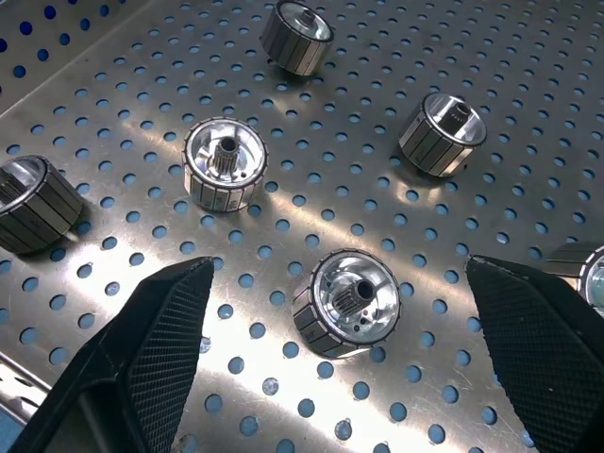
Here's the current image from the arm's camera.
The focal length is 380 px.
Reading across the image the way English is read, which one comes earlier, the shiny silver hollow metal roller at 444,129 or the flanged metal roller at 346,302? The flanged metal roller.
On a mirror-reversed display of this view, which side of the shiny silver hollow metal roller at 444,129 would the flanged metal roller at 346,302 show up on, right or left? Right.
